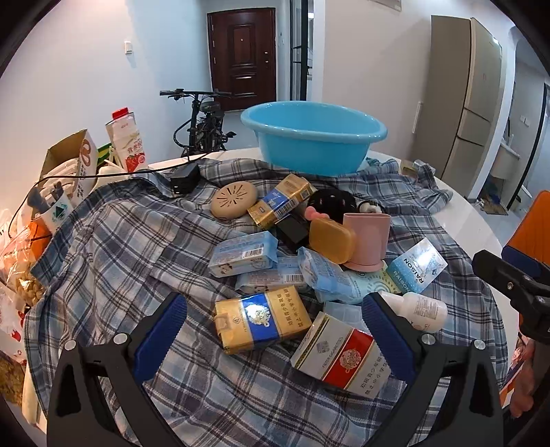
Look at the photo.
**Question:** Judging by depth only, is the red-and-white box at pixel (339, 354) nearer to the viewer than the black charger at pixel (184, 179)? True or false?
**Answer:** True

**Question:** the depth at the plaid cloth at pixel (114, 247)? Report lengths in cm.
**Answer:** Approximately 22 cm

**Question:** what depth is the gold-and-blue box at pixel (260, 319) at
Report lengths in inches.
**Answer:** Approximately 7 in

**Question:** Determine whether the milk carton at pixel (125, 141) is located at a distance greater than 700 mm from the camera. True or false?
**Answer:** False

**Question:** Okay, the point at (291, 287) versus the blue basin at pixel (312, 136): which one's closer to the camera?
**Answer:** The point at (291, 287)

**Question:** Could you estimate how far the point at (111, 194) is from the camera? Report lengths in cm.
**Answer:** Approximately 28 cm

